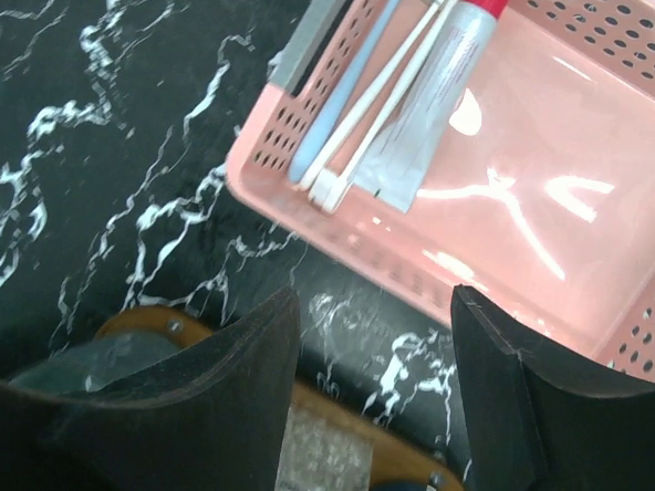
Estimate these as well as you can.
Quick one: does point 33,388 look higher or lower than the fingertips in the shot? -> lower
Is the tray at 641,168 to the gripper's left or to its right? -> right
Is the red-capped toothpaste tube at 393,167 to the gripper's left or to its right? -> right
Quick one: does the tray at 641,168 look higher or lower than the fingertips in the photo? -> higher
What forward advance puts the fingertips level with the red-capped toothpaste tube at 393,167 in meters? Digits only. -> 0.173
